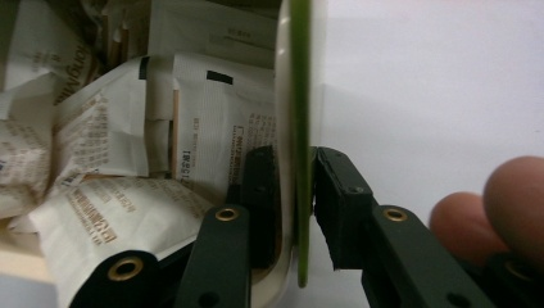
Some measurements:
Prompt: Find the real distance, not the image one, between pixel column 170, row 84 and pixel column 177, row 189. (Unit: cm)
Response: around 4.0 centimeters

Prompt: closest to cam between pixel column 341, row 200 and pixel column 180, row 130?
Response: pixel column 341, row 200

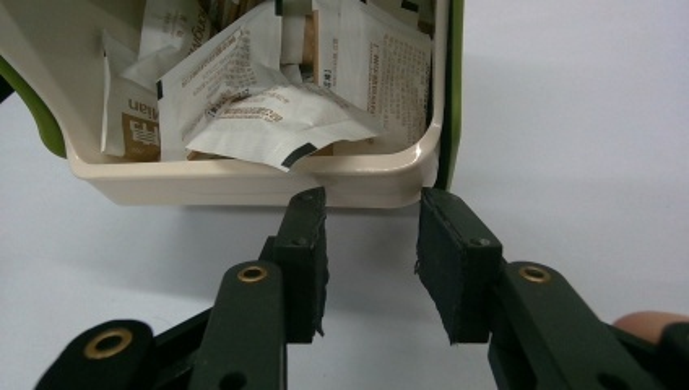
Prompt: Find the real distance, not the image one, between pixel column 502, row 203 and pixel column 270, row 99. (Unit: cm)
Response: around 10.7 centimeters

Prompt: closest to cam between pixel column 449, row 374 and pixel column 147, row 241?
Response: pixel column 449, row 374

